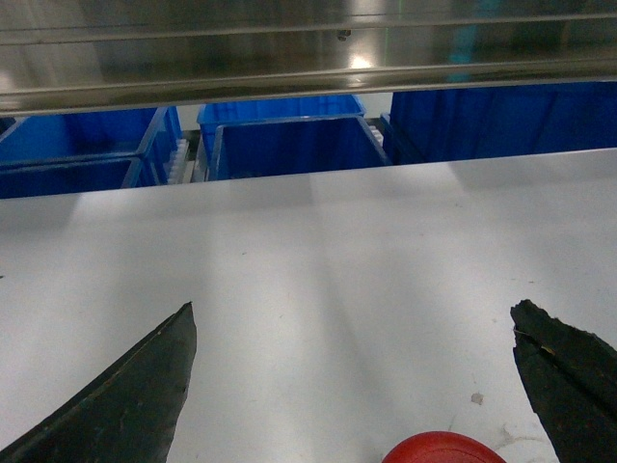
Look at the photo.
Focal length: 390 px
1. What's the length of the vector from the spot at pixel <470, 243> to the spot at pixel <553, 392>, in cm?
17.7 cm or so.
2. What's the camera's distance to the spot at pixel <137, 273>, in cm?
The spot at pixel <137, 273> sits about 23.1 cm away.
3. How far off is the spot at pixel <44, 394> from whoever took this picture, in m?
Roughly 0.184 m.
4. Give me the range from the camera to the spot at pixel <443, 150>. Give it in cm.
Depth: 63.1 cm.
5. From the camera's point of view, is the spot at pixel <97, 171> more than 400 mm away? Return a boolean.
true
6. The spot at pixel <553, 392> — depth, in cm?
I'd say 8.2 cm.
